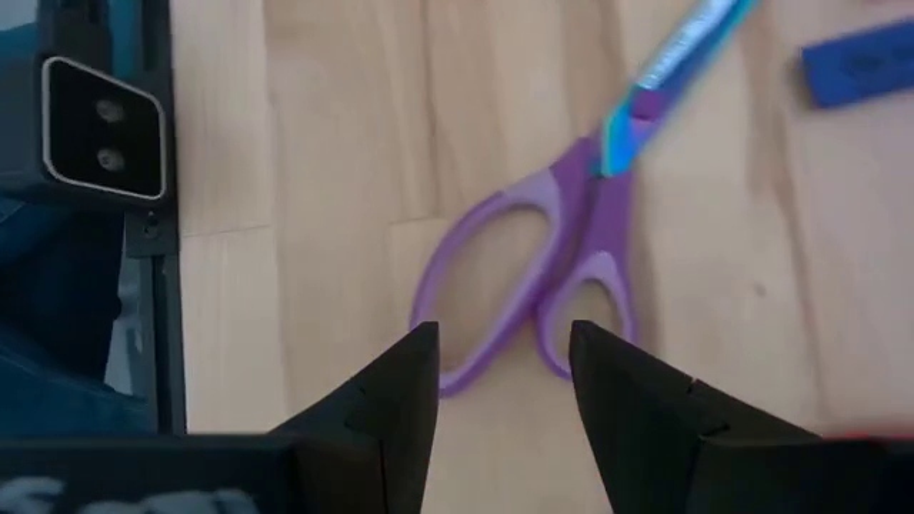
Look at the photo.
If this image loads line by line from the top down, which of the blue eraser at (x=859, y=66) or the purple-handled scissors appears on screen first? the blue eraser
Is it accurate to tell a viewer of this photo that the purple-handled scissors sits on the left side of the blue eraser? yes
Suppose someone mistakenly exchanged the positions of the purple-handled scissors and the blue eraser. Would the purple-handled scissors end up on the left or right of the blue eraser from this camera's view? right
